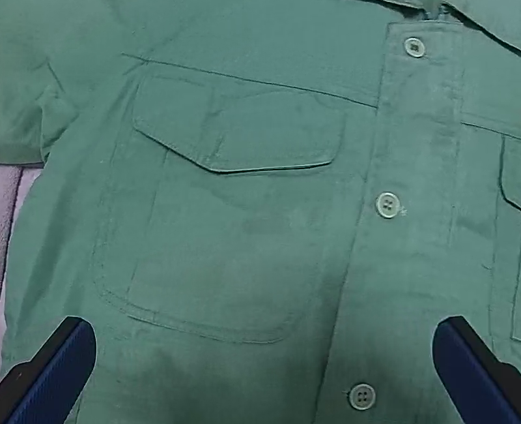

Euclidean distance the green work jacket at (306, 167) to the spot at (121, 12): 18.1 centimeters
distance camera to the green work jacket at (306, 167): 23.7 centimeters
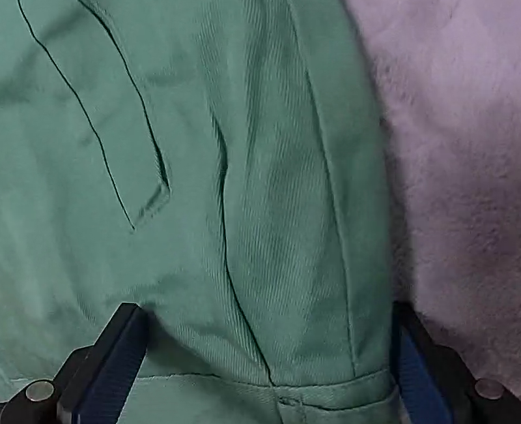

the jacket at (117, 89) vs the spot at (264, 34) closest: the spot at (264, 34)
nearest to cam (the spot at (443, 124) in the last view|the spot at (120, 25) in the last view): the spot at (443, 124) in the last view
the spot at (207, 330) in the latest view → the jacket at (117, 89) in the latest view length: 7.9 centimeters
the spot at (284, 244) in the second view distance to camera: 9.6 centimeters
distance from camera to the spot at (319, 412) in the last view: 10.2 centimeters
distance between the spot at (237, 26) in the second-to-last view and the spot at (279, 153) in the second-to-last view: 9.6 centimeters
